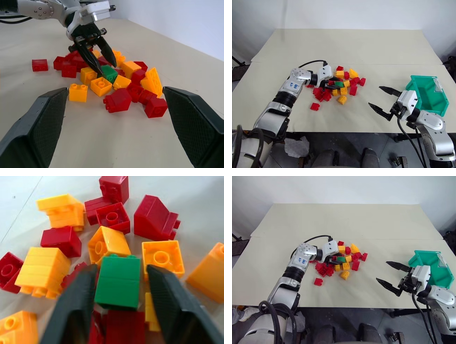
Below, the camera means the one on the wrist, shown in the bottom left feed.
The span of the block near (118, 282) from edge to edge is three centimetres.
Seen from the camera, the block near (118, 282) lies at a depth of ten centimetres.
